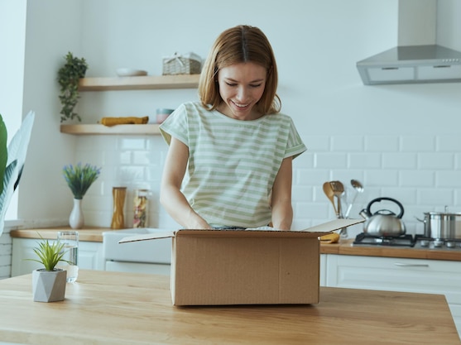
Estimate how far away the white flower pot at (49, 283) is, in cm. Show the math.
Edge pixels: (32, 285), (65, 285)
Physical size parallel to the image plane ≈ 8.3 cm
Size in pixels = 65 − 32 = 33 px
Focal length ≈ 590 px
Distance = focal length × physical size ÷ size in pixels = 590 × 8.3 ÷ 33 = 148.4 cm
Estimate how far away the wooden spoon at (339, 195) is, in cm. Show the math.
Edge pixels: (336, 180), (343, 218)
Physical size parallel to the image plane ≈ 22.9 cm
Size in pixels = √((343 − 336)² + (218 − 180)²) = 39 px
Distance = focal length × physical size ÷ size in pixels = 590 × 22.9 ÷ 39 = 346.4 cm
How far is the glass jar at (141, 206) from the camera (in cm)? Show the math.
Edge pixels: (142, 188), (140, 228)
Physical size parallel to the image plane ≈ 26.0 cm
Size in pixels = √((142 − 140)² + (228 − 188)²) = 40 px
Distance = focal length × physical size ÷ size in pixels = 590 × 26.0 ÷ 40 = 383.5 cm
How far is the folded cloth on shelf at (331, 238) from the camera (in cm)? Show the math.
Edge pixels: (319, 238), (339, 237)
Physical size parallel to the image plane ≈ 10.8 cm
Size in pixels = √((339 − 319)² + (238 − 237)²) = 20 px
Distance = focal length × physical size ÷ size in pixels = 590 × 10.8 ÷ 20 = 318.6 cm
